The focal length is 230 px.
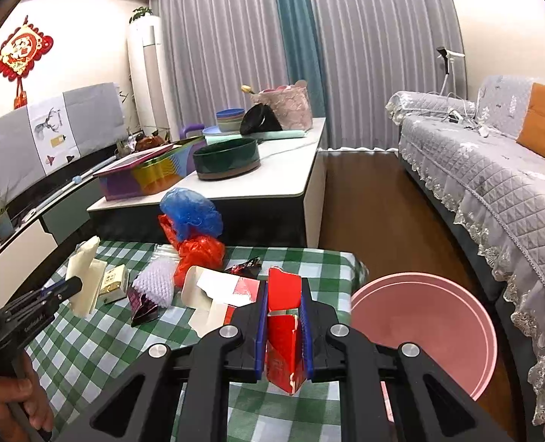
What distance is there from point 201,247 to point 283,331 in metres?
0.256

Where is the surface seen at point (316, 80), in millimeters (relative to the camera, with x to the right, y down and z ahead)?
(368, -1250, 1761)

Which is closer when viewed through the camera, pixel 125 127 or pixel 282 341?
pixel 282 341

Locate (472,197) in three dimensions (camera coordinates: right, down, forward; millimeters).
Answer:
(631, -83, 533)

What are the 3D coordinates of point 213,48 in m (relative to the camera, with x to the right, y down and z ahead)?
(-0.601, -1.723, 1.795)

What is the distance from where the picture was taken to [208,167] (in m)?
0.443

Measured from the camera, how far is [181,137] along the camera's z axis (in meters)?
0.867

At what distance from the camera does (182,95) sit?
2.065 m

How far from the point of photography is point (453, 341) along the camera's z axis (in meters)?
0.268

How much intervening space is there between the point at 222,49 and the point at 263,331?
2489 millimetres

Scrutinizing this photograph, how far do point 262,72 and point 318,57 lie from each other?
1.749 ft

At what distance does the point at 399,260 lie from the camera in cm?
75.4

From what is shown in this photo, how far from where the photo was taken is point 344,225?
100.9cm

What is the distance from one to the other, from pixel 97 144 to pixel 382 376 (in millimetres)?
1954

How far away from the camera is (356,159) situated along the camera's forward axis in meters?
1.847

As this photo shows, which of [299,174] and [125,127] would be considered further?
[125,127]

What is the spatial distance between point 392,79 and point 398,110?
2.137 ft

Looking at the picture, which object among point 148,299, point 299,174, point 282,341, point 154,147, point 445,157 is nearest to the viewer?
point 282,341

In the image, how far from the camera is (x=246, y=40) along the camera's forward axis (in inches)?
67.38

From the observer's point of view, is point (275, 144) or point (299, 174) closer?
point (299, 174)

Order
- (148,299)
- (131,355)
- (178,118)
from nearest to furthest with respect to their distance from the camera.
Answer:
(131,355)
(148,299)
(178,118)

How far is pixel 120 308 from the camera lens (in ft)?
1.017

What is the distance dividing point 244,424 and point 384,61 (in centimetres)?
237.3
